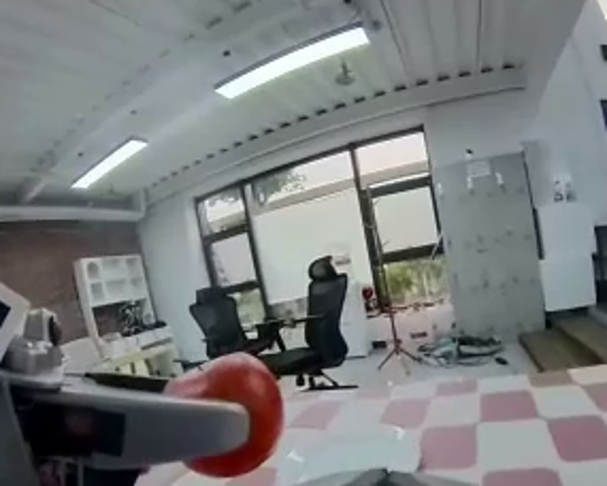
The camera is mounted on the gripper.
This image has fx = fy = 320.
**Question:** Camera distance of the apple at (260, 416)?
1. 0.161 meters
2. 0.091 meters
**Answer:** 1.

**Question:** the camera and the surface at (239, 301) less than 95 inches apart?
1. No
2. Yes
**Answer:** 1.

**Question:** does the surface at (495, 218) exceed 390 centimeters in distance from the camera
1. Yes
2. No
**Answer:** 2.

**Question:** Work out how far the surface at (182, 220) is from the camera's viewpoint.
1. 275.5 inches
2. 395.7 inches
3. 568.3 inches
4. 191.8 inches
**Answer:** 4.

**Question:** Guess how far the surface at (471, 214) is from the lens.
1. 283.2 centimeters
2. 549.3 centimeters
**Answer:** 1.

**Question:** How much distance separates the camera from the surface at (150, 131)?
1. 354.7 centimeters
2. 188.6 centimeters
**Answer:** 1.

